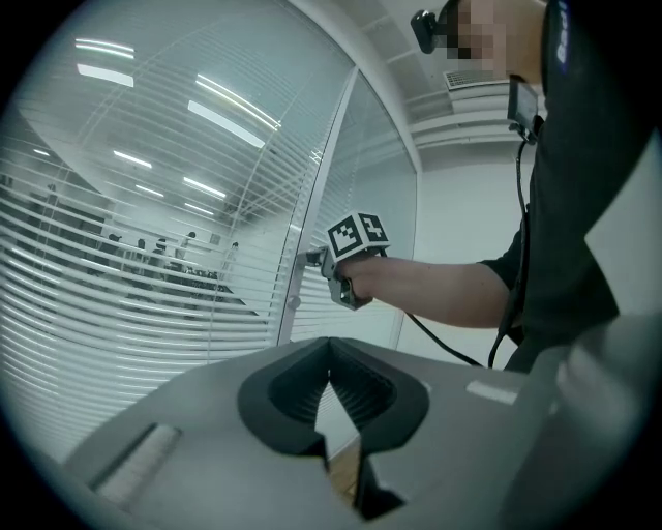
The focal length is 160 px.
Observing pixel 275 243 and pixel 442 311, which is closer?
pixel 442 311

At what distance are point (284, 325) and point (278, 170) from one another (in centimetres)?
37.7

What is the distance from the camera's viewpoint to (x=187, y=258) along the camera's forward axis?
22.2 centimetres

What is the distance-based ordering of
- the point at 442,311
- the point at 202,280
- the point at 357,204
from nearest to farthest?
1. the point at 442,311
2. the point at 202,280
3. the point at 357,204

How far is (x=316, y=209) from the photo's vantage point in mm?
398

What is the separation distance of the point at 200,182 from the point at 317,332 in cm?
47.6

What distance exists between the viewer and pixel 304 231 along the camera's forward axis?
38.0 centimetres

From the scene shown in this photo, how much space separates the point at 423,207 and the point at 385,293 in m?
1.177

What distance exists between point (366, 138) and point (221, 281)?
0.756m

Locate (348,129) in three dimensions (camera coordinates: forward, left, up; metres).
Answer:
(0.481, -0.065, 0.504)

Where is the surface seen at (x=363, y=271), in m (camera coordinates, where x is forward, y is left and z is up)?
(0.243, -0.052, -0.014)

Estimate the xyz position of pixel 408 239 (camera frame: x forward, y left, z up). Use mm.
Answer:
(920, -487, 149)

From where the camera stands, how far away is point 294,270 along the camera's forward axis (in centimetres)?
36.9

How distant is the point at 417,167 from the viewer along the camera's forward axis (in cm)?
103.3

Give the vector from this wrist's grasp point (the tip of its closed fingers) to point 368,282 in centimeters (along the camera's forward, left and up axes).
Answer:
(13.1, -5.2, 2.4)

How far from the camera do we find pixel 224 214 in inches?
10.50

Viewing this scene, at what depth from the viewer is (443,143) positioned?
1.012 m

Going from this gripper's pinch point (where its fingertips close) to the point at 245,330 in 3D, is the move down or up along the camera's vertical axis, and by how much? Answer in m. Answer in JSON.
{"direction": "down", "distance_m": 0.097}

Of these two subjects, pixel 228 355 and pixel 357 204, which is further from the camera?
pixel 357 204

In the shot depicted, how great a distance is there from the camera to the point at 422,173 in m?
1.150

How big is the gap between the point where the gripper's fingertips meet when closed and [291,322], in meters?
0.294

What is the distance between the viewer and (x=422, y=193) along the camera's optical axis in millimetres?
1116

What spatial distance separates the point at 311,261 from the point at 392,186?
0.693 meters

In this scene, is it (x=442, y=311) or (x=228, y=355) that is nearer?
(x=442, y=311)

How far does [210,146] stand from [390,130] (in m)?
0.972

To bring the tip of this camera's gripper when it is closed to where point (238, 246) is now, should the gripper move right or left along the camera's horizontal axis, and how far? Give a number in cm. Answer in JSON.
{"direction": "left", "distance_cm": 19.7}

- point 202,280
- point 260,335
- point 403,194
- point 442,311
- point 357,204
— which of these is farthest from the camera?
point 403,194
